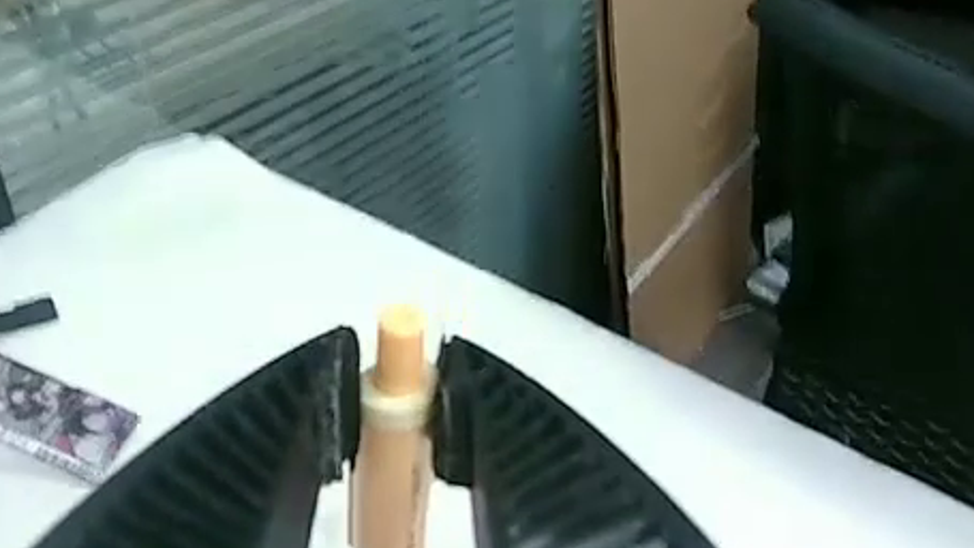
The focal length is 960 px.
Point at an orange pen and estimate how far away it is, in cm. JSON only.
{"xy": [392, 546], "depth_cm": 15.0}
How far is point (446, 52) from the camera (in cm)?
114.3
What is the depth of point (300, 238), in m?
0.714
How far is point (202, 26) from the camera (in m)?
0.869
